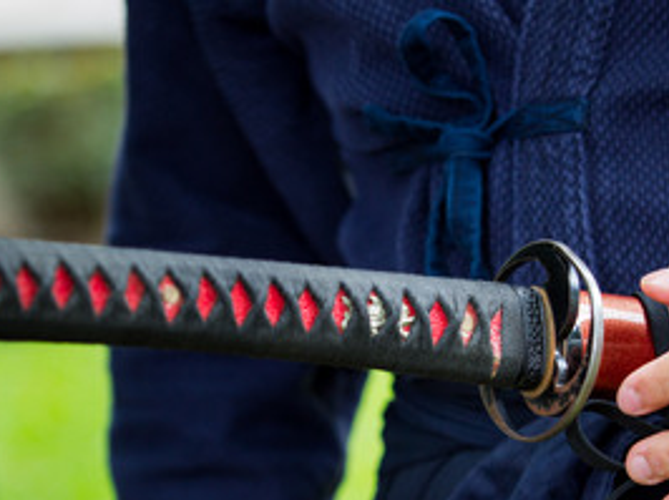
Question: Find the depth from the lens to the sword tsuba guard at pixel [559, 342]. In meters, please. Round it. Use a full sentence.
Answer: The estimated depth of the sword tsuba guard at pixel [559, 342] from the camera is 0.88 meters.

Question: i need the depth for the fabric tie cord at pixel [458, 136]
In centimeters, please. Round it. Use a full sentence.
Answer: The fabric tie cord at pixel [458, 136] has a depth from the camera of 101 centimeters.

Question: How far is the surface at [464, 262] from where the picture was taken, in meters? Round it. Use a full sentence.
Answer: The camera is separated from the surface at [464, 262] by 1.03 meters.

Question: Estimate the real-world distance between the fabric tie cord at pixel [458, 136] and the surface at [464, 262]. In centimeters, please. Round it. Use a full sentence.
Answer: Measured point to point, the fabric tie cord at pixel [458, 136] and the surface at [464, 262] are 6 centimeters apart.

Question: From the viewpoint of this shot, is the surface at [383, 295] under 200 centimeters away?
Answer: Yes.

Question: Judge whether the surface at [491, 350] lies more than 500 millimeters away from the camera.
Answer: Yes.

